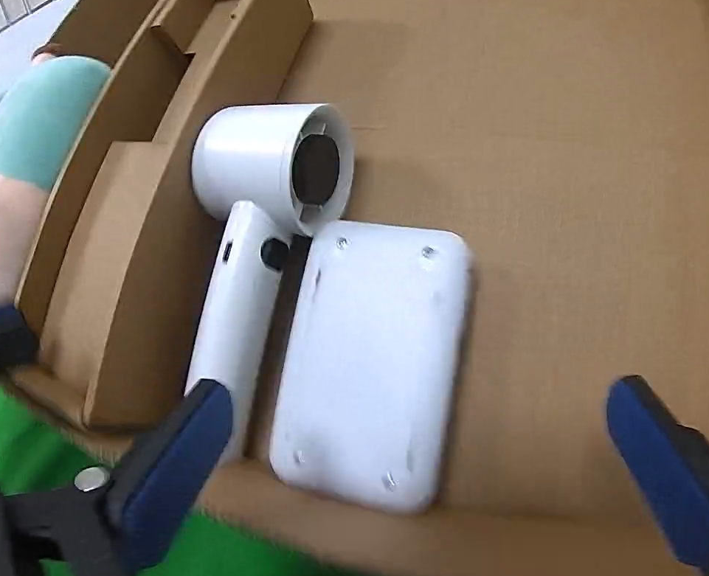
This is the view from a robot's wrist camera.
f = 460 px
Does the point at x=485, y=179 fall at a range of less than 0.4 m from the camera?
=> yes
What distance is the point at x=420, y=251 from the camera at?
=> about 0.161 m
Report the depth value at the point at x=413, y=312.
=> about 0.155 m
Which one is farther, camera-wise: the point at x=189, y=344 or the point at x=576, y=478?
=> the point at x=189, y=344
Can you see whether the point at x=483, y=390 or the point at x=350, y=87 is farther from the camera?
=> the point at x=350, y=87
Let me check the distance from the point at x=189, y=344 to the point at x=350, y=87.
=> about 0.155 m
